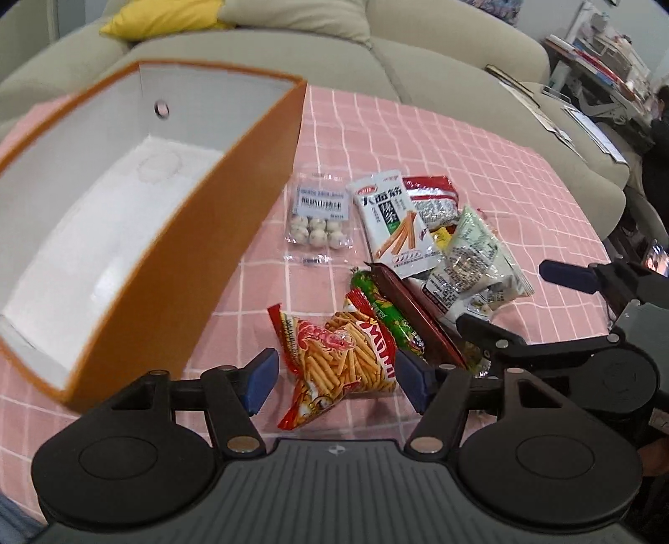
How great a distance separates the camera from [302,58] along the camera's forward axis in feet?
1.772

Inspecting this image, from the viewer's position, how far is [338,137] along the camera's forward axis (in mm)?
386

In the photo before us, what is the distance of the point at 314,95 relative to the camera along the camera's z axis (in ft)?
1.464

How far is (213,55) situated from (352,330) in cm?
64.1

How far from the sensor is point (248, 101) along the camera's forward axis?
263 millimetres

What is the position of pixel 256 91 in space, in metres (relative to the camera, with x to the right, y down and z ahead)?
(-0.077, -0.181, 0.252)

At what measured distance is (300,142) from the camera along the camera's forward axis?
36.3 centimetres

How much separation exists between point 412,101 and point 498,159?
0.687 ft

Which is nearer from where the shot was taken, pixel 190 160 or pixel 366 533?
pixel 366 533

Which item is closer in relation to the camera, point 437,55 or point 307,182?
point 307,182

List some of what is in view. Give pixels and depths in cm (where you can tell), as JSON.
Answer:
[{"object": "dark red bar", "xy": [412, 314], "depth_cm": 23.8}, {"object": "green tube", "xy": [387, 316]}, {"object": "white stick pack", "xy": [395, 224], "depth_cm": 29.2}, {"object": "red chip bag", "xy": [341, 353], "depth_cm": 18.7}, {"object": "pink checked cloth", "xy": [439, 138], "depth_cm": 45.8}, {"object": "orange box", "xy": [201, 251], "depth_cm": 16.7}]

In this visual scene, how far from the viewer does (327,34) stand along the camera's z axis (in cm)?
66.6

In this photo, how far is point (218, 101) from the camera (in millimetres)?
267

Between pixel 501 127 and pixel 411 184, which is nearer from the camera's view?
pixel 411 184

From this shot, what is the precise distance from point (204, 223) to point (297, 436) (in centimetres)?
14.8

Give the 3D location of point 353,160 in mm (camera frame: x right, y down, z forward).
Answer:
(21, -149, 365)

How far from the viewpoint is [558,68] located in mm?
1009

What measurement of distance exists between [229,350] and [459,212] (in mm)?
293
